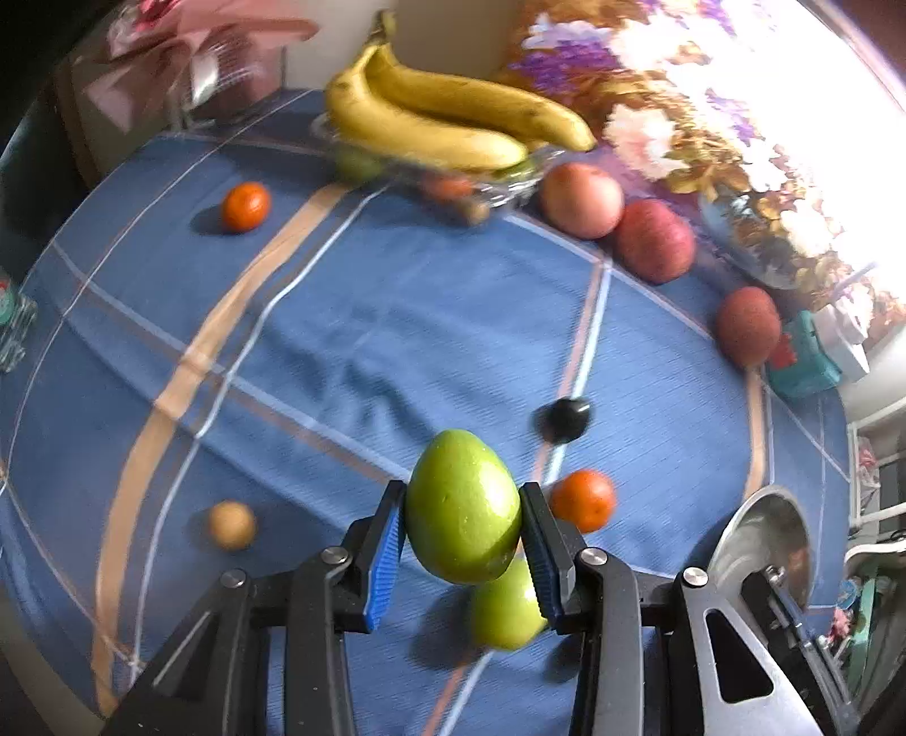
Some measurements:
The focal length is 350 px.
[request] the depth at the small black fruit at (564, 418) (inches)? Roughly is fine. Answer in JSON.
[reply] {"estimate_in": 8}
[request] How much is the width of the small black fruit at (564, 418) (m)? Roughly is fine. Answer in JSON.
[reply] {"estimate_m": 0.03}
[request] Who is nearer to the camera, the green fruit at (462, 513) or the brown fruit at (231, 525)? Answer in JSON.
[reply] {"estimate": "green fruit"}
